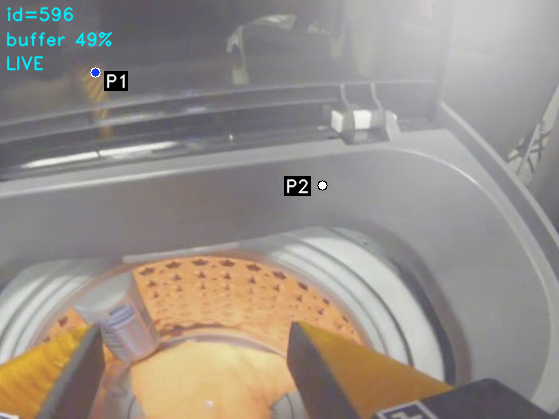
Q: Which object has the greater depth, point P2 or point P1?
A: That would be point P2.
